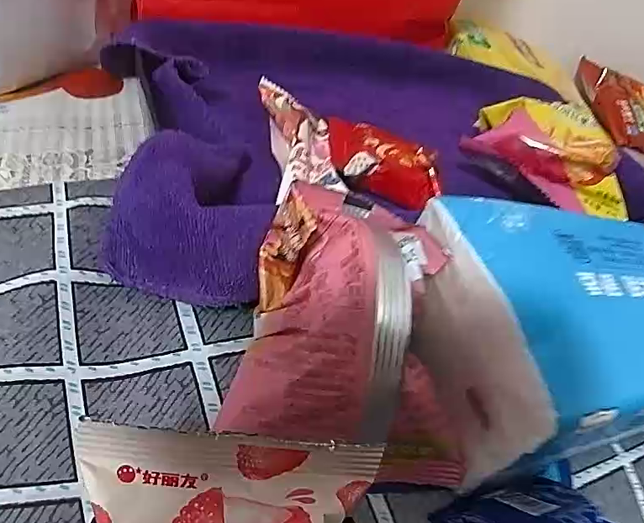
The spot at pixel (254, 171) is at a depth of 24 centimeters.
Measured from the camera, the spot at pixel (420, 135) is 32 centimeters away.
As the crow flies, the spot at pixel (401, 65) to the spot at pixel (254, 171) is 19 centimeters.
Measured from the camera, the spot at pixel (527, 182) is 27 centimeters away.
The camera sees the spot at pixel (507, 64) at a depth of 41 centimeters.
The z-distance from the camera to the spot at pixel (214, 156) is 21 centimeters.
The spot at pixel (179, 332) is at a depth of 17 centimeters.
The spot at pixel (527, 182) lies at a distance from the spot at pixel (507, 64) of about 20 centimeters.
